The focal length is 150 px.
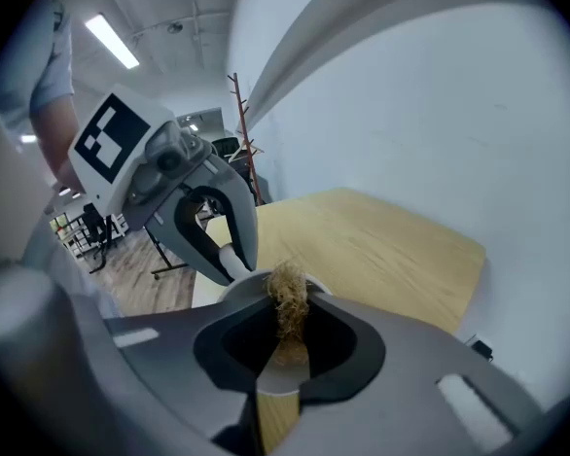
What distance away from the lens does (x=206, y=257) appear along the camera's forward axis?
5.06 inches

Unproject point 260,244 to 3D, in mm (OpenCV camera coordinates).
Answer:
(-61, 41, 356)

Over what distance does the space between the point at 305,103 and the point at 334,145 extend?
0.33 m

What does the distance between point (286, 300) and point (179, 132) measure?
0.16 metres

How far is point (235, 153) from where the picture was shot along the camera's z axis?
3.952 ft

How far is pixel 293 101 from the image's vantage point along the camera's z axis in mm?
759

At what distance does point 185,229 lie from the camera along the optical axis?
126mm

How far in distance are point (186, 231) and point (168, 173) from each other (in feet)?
0.18

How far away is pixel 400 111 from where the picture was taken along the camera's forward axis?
11.12 inches

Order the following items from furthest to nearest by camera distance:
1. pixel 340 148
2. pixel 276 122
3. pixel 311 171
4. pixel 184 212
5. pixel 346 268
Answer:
pixel 276 122 > pixel 311 171 > pixel 340 148 > pixel 346 268 > pixel 184 212

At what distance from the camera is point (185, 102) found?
2384 millimetres

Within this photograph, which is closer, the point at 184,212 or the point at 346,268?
the point at 184,212

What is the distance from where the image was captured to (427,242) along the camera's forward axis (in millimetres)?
260

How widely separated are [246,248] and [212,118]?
440.2 centimetres

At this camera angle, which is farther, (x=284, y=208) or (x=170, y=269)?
(x=170, y=269)

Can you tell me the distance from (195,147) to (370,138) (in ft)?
1.84

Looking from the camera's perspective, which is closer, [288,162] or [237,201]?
[237,201]

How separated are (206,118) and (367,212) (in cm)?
434.6

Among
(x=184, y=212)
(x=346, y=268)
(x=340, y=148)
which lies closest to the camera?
(x=184, y=212)

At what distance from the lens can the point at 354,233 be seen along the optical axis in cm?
34.0

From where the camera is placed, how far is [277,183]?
1643 mm

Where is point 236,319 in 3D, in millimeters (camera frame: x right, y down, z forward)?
(-24, 46, 66)

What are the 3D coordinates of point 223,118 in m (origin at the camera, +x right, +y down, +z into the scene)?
(-1.522, -2.611, 2.863)
